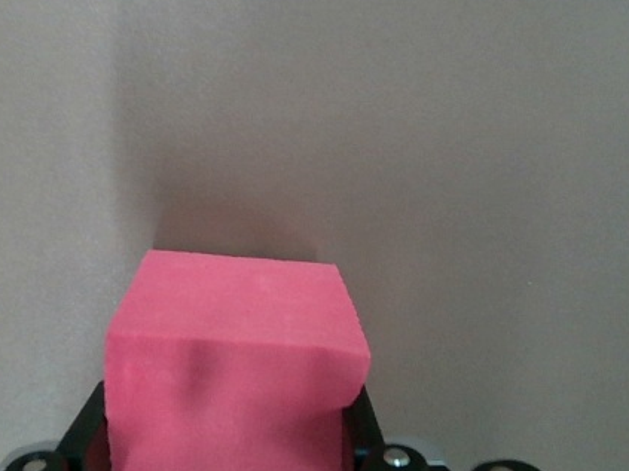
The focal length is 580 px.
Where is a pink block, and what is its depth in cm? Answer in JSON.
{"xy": [240, 355], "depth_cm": 12.4}
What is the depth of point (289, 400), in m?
0.127
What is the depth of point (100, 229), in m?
0.185
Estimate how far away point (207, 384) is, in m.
0.125
